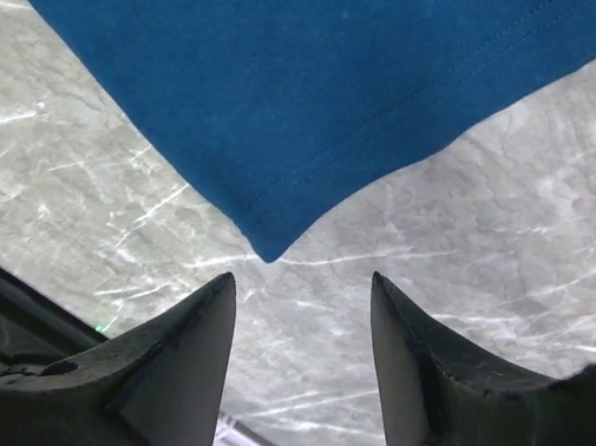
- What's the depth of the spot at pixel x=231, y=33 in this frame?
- 6.3 in
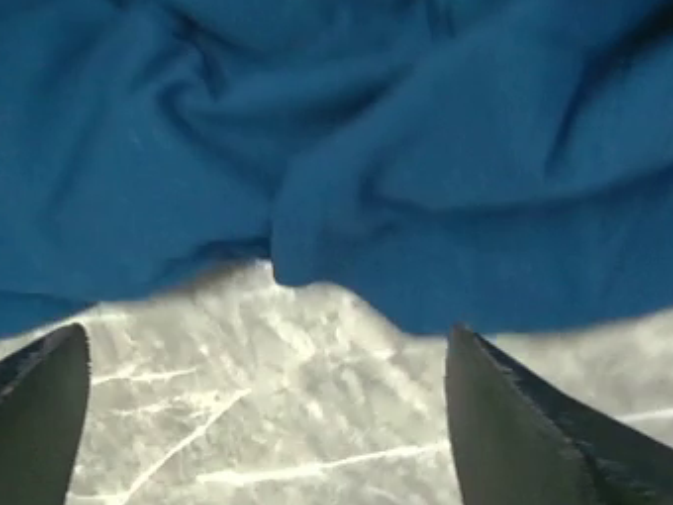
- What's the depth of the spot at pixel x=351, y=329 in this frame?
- 12.9 in
